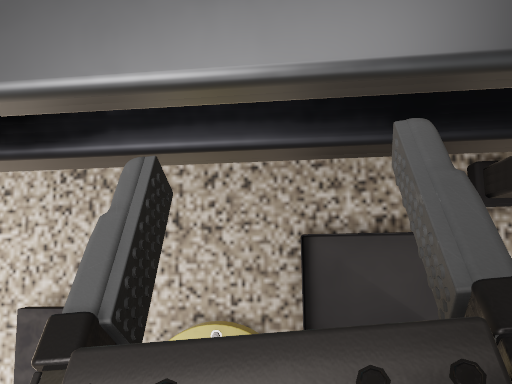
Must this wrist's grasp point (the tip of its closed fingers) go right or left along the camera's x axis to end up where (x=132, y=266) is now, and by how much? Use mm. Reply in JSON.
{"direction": "left", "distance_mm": 35}

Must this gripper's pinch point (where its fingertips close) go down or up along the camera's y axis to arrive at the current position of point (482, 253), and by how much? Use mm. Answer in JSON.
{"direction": "down", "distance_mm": 22}

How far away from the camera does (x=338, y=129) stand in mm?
318

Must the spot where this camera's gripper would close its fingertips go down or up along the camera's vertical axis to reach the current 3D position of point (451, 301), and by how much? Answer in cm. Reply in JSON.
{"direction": "down", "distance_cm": 3.1}

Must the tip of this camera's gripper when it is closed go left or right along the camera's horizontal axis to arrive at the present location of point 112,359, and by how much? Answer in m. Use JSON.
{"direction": "left", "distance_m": 0.030}

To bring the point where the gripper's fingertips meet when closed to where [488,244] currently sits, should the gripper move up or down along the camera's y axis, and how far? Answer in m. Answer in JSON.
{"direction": "down", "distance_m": 0.020}

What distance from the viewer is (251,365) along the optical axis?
0.219 ft

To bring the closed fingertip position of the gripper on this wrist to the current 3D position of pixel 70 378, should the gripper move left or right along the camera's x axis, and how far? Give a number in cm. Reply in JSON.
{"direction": "left", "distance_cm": 3.6}

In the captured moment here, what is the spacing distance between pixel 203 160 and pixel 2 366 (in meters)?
1.029

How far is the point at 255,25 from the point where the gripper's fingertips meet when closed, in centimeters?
9.5

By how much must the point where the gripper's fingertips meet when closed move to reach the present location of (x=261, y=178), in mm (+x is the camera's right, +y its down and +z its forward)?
(8, -23, 924)

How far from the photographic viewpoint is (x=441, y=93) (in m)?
0.313

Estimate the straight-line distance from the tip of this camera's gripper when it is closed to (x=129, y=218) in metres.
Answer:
0.046

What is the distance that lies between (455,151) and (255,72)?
22.3cm

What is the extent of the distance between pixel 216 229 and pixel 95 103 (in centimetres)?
84.2

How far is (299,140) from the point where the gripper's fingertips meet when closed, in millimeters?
196

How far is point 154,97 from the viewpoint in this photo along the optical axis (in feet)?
0.699

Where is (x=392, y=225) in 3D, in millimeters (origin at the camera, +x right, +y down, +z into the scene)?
(319, 78, 1002)

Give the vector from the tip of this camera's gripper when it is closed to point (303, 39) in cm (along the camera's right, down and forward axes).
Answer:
(1.6, -5.9, 6.4)

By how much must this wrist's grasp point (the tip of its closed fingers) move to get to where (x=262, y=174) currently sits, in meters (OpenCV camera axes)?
(0.010, -0.033, 0.925)
